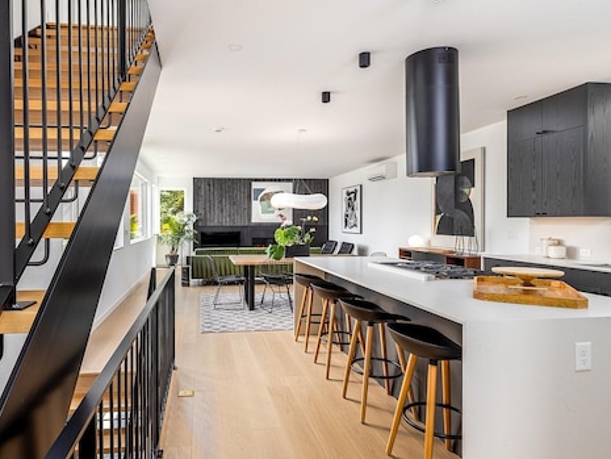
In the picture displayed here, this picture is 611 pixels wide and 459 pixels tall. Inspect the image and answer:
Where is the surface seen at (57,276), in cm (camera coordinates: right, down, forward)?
(-71, 14, 153)

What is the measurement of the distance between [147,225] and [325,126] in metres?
6.28

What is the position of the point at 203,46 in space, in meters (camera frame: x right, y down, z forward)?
(-0.73, -1.31, 3.86)

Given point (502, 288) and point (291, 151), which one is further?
point (291, 151)

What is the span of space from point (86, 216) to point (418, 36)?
2.65 meters

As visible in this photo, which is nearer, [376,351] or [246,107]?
[376,351]

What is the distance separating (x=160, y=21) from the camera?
11.2 ft

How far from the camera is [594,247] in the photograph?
5031 millimetres

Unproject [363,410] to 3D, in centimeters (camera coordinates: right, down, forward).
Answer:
(35, 111, 319)

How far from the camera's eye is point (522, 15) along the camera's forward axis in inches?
126

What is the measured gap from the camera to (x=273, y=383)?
4.03 m

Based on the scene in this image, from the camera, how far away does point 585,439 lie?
6.70ft

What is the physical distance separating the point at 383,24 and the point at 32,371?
114 inches

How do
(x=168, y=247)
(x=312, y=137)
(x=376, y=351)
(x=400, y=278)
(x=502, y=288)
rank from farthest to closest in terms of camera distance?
(x=168, y=247)
(x=312, y=137)
(x=376, y=351)
(x=400, y=278)
(x=502, y=288)

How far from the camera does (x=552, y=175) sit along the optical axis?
515 centimetres

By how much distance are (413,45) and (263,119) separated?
291 cm

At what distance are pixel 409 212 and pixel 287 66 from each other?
5.19m

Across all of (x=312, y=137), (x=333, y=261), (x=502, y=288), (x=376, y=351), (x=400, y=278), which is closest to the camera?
(x=502, y=288)

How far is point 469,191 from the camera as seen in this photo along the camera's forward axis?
703 centimetres

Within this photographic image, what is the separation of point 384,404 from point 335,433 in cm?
62

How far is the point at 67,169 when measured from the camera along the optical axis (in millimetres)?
1740

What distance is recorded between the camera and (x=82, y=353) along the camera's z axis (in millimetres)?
1848

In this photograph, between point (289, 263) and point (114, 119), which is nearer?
point (114, 119)
